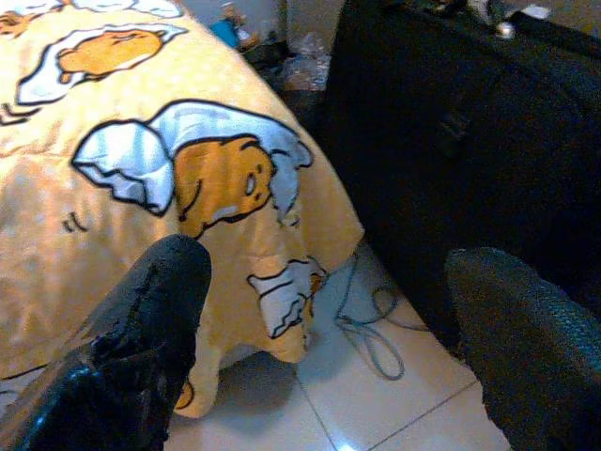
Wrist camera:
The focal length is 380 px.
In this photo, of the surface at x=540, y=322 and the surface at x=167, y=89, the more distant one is the surface at x=167, y=89.
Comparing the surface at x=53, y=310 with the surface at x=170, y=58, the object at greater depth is the surface at x=170, y=58.
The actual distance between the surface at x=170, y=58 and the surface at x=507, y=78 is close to 19.2 inches.
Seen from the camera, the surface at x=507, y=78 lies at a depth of 22.7 inches.
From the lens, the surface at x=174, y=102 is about 17.8 inches away.
